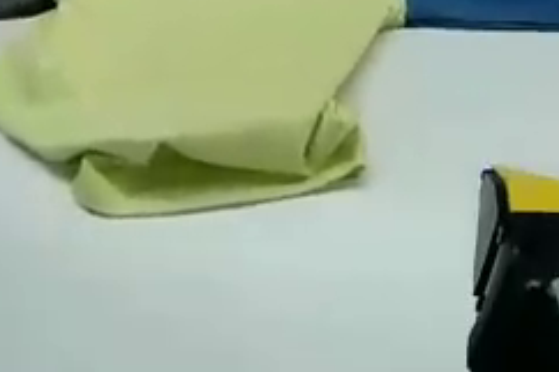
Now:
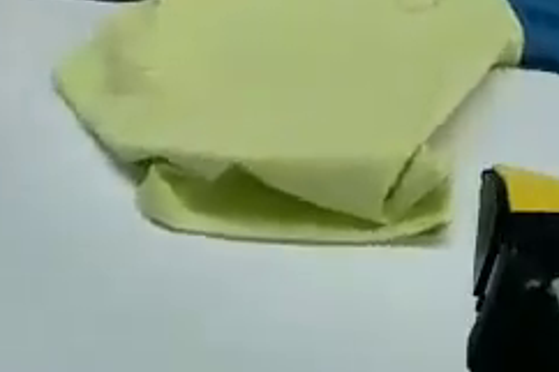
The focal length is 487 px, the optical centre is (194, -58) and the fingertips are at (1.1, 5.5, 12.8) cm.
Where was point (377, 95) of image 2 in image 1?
[279, 67]
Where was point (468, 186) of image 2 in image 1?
[376, 134]
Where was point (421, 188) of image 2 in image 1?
[334, 139]
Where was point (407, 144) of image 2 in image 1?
[316, 102]
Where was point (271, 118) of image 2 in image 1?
[185, 100]
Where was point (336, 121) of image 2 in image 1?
[245, 93]
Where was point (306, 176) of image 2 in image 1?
[229, 145]
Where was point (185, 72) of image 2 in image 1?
[98, 72]
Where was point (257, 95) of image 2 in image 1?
[168, 83]
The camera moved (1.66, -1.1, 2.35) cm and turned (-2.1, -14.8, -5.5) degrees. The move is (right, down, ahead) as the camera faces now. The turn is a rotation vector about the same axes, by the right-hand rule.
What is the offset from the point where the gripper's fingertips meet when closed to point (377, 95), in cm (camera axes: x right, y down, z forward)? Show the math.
Match in image 1: (279, 67)
Lens distortion: too large to triangulate
Depth by eye ≈ 26.0 cm
Right of the camera ≈ 10.7 cm
Down from the camera ≈ 8.9 cm
Offset = (right, down, depth) − fingertips = (10.7, 8.9, 26.0) − (1.1, 5.5, 12.8) = (9.6, 3.4, 13.2) cm
Between the fingers? no
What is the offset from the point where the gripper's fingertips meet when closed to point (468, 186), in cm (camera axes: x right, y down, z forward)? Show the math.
Match in image 1: (376, 134)
Lens distortion: too large to triangulate
Depth by eye ≈ 19.6 cm
Right of the camera ≈ 13.9 cm
Down from the camera ≈ 12.4 cm
Offset = (right, down, depth) − fingertips = (13.9, 12.4, 19.6) − (1.1, 5.5, 12.8) = (12.8, 6.9, 6.8) cm
Between the fingers? no
